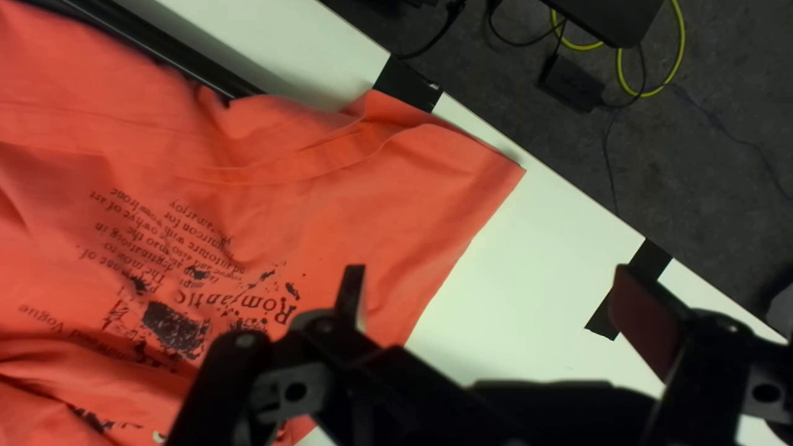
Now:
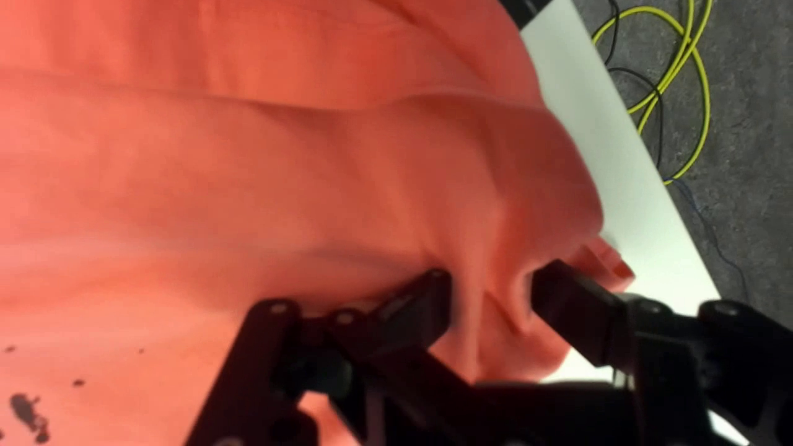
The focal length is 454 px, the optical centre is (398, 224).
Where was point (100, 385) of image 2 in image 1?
[318, 276]
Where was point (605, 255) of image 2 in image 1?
[492, 183]
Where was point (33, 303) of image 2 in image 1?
[295, 250]
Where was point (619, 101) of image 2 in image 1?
[480, 121]
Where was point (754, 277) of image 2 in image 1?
[773, 148]
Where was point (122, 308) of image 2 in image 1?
[321, 246]
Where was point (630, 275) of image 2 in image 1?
[500, 188]
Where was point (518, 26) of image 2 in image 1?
[427, 111]
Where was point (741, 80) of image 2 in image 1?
out of view
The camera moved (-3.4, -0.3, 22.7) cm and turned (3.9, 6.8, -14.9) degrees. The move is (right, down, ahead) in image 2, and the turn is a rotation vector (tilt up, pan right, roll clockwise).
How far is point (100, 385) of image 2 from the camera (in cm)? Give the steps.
In image 1: (318, 276)
Lens distortion: small
Corrected for the turn = (318, 276) rotated by (-3.9, -6.8, 14.9) degrees = (245, 279)
Disparity in x = 245 - 100 = 145 px
Pixels from centre = 245 - 398 = -153 px
Depth = (focal length × move right - pixels from centre × move ahead) / disparity = (454 × (-3.4) - (-153) × 22.7) / 145 = (-1543.6 - (-3473.1)) / 145 = 1929.5 / 145 = 13.3 cm
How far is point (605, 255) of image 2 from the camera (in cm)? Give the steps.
In image 1: (492, 183)
Lens distortion: small
Corrected for the turn = (492, 183) rotated by (-3.9, -6.8, 14.9) degrees = (441, 232)
Disparity in x = 441 - 605 = -164 px
Pixels from centre = 441 - 398 = 43 px
Depth = (focal length × move right - pixels from centre × move ahead) / disparity = (454 × (-3.4) - 43 × 22.7) / (-164) = (-1543.6 - 976.1) / (-164) = -2519.7 / (-164) = 15.4 cm
